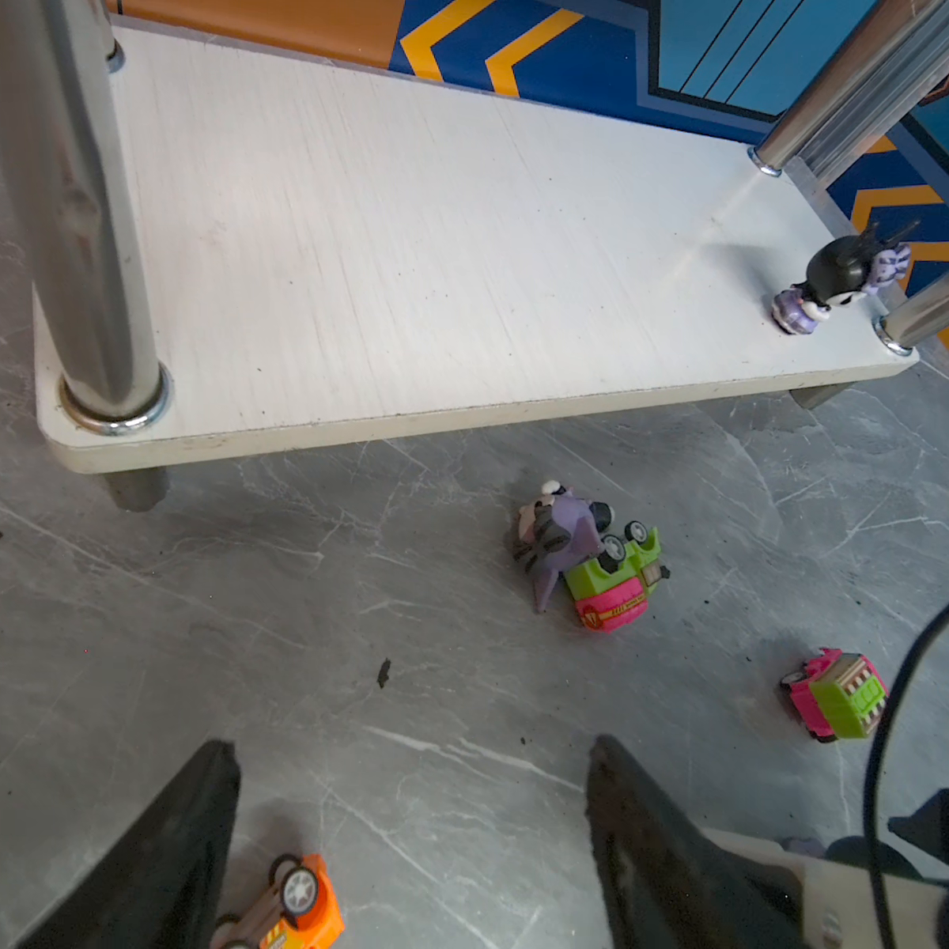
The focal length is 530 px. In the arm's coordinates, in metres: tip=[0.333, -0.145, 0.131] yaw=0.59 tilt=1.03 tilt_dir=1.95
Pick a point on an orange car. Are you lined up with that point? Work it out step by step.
Orange car: at (297, 900)
Going straight down, the gripper lands at: (298, 785)
Gap right in the image ≈ -0.002 m
Gap up in the image ≈ -0.028 m
Image right, in the arm's axes = (cos(yaw), sin(yaw)) = (cos(0.59), sin(0.59)) = (0.831, 0.556)
Image up, in the arm's axes = (-sin(yaw), cos(yaw)) = (-0.556, 0.831)
Move = gap right × image right + gap up × image up = -0.002 × (0.831, 0.556) + (-0.028) × (-0.556, 0.831) = (0.014, -0.024) m
Target = tip + move = (0.333, -0.145) + (0.014, -0.024) = (0.347, -0.169) m
Length of the move = √(0.014² + (-0.024)²) = 0.028 m
Lined up (within 0.02 m)? 0.028 ≥ 0.02, so no
